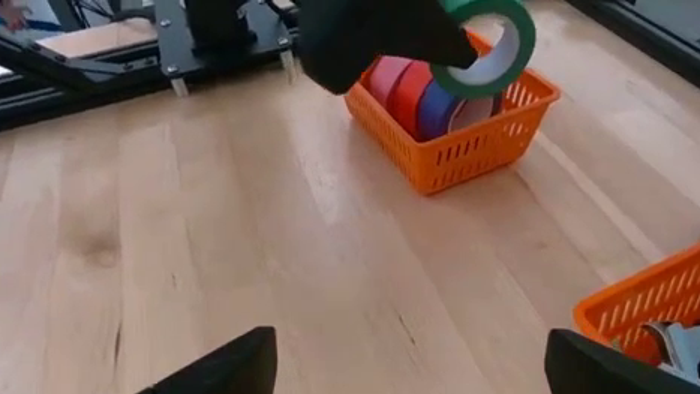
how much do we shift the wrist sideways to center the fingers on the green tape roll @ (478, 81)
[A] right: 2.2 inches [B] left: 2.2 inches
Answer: [A] right: 2.2 inches
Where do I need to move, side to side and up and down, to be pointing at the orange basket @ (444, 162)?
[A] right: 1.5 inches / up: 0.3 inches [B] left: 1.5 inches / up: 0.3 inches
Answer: [A] right: 1.5 inches / up: 0.3 inches
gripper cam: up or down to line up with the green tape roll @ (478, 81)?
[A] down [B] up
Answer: [B] up
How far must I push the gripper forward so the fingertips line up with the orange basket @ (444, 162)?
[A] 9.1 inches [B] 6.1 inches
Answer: [A] 9.1 inches
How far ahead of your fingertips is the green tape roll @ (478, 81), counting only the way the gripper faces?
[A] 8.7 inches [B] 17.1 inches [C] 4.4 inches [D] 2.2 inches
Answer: [A] 8.7 inches
